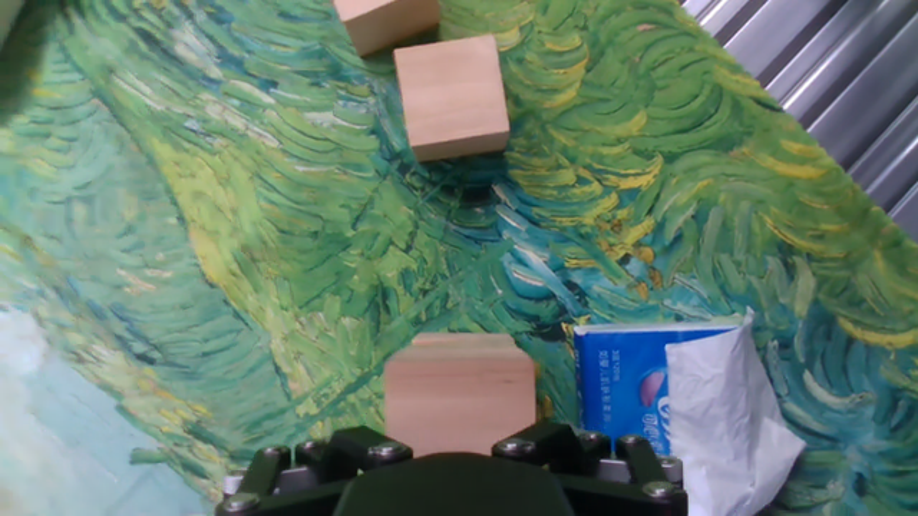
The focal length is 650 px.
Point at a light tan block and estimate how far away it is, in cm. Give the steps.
Position in the image: (451, 83)
Endpoints: (444, 41), (461, 155)
Size in the image = sqrt((461 - 444)^2 + (155 - 41)^2) = 115 px
Physical size: about 6.8 cm
Distance = focal length * physical size / size in the image = 650 * 6.8 / 115 = 38.4 cm
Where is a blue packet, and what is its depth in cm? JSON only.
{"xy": [623, 386], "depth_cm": 38.6}
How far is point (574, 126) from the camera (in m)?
0.439
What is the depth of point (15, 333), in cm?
43.2
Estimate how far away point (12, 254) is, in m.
0.434
